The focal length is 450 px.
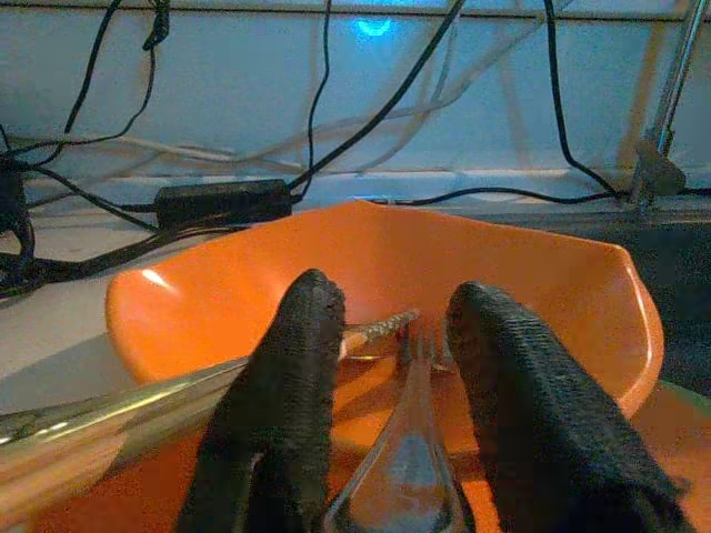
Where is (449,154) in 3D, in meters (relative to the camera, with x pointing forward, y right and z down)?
(0.519, 0.100, -0.130)

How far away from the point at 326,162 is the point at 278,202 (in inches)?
2.54

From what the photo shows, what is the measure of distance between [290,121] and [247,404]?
452mm

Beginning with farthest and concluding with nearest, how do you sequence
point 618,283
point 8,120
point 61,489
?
1. point 8,120
2. point 618,283
3. point 61,489

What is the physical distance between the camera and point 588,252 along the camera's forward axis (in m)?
0.21

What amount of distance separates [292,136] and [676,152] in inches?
18.29

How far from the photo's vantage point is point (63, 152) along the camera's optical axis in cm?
45.5

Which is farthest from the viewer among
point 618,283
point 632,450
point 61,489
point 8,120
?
point 8,120

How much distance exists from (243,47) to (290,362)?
0.45 metres

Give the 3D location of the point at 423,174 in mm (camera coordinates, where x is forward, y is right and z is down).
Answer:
(520, 71, -107)

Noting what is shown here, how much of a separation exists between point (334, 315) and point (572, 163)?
452mm

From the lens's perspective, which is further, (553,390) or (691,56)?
(691,56)

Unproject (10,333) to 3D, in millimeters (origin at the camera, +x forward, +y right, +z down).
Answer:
(273, -215, 40)

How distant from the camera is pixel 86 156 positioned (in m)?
0.46

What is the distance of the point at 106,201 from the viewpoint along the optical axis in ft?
1.46

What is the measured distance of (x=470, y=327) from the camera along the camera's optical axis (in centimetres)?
8.8

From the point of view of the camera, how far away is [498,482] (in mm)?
70

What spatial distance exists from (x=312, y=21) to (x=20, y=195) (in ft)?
1.09

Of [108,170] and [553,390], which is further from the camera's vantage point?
[108,170]

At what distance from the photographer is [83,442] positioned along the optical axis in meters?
0.08

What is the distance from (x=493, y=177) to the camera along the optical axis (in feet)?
1.73

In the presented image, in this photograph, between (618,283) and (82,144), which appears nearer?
(618,283)

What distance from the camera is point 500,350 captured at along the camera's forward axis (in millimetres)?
74
